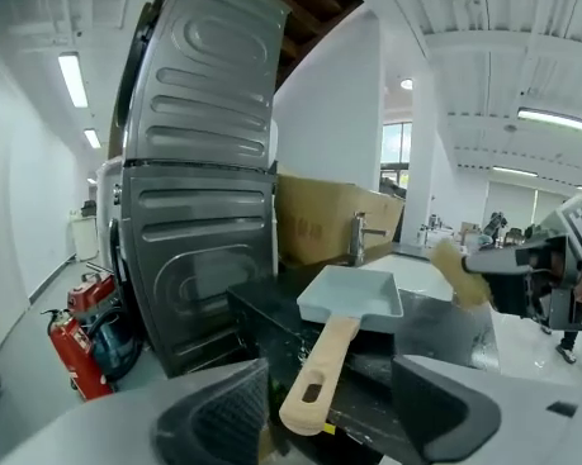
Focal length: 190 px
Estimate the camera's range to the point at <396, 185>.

Somewhere near 1727 mm.

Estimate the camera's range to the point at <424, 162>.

Somewhere near 1680 mm.

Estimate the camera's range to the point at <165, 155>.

Somewhere near 519 mm.

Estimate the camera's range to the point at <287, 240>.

Somewhere near 1050 mm.

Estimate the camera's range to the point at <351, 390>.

Somewhere near 181 mm.

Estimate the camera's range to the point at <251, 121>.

Somewhere near 682 mm.

